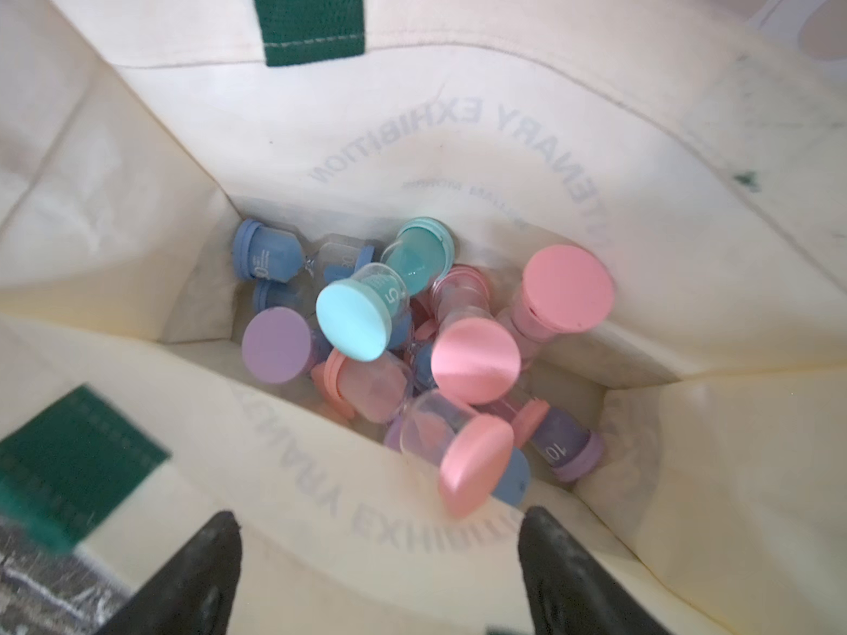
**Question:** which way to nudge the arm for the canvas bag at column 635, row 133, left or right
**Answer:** right

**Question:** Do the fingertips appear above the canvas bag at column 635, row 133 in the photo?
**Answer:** no

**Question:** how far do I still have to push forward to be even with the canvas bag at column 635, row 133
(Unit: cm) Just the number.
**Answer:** 8.1

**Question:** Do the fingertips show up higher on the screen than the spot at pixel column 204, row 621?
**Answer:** yes

